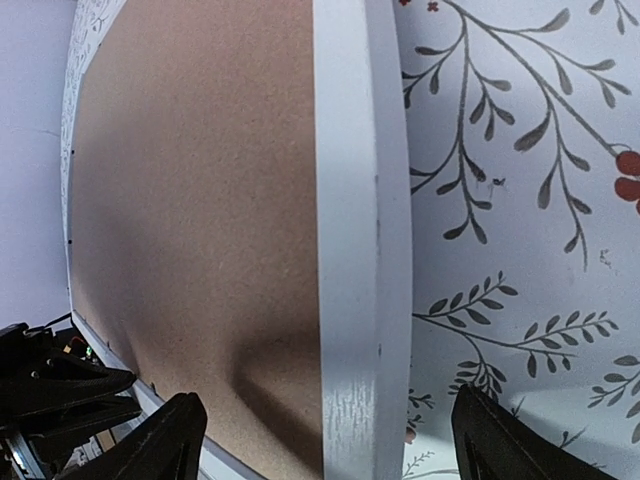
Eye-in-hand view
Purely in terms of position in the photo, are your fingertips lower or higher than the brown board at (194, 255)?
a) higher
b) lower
b)
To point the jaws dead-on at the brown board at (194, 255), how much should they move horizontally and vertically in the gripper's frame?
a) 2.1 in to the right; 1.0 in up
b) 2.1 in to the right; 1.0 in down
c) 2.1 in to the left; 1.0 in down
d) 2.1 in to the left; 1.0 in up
d)
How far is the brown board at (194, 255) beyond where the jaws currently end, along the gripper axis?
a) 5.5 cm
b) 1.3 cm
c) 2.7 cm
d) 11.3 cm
a)
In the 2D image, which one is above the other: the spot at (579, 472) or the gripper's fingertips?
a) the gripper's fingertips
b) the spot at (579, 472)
a)
